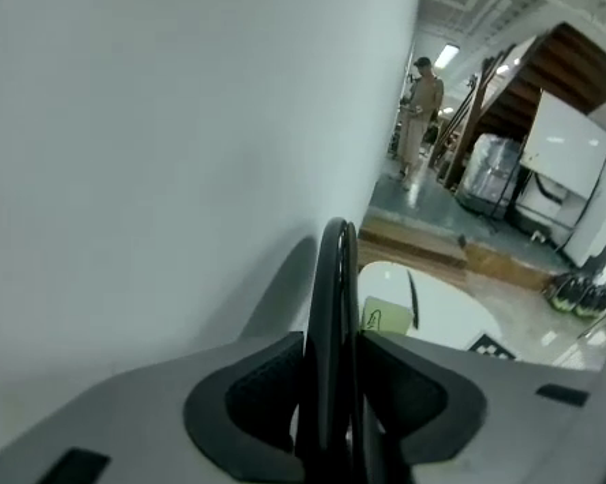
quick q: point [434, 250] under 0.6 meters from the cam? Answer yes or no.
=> No.
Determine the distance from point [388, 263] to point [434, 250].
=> 1.05 meters.
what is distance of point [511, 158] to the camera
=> 1.66 meters.
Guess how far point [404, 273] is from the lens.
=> 0.81 meters.
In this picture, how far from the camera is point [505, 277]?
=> 1.51 meters.
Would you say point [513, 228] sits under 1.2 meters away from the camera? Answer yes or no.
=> No.
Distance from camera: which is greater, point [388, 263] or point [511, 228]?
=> Point [511, 228].
